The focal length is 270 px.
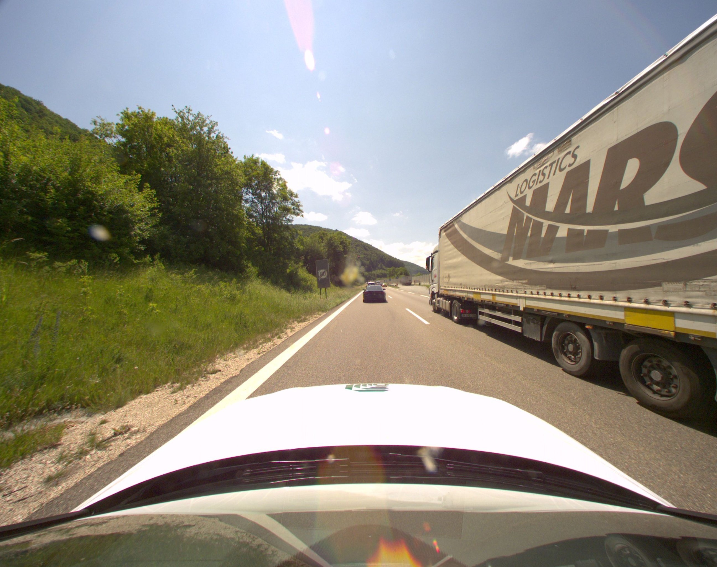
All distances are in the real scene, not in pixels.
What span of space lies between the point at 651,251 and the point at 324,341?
622 centimetres

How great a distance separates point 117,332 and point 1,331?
1.70 meters

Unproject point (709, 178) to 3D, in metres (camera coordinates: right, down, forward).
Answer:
(3.28, -0.97, 2.54)

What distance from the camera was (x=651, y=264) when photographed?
10.1 feet

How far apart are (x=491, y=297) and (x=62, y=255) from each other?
1486 cm

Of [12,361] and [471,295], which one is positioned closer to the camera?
[12,361]

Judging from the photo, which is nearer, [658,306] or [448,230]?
[658,306]

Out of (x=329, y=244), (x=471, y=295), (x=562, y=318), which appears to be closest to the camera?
(x=562, y=318)

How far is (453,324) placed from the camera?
9781 millimetres

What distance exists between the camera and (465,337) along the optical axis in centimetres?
741

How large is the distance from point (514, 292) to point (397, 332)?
11.8ft

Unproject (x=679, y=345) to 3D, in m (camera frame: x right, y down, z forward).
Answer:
(3.36, 0.67, 2.85)

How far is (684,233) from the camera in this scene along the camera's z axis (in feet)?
9.01

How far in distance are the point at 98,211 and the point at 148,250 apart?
4689 millimetres

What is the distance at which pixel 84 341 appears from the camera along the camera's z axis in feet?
18.3

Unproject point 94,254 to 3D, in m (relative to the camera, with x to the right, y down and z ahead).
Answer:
(-10.35, -1.05, 10.31)

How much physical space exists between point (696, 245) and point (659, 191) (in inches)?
28.3

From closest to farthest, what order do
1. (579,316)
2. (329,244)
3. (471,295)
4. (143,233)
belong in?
(579,316) < (471,295) < (143,233) < (329,244)

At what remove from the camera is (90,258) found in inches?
404

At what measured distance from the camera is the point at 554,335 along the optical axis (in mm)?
4862

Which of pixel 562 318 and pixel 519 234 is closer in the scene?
pixel 562 318

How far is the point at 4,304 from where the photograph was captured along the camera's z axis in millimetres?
5692

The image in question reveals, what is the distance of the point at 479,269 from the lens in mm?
7873
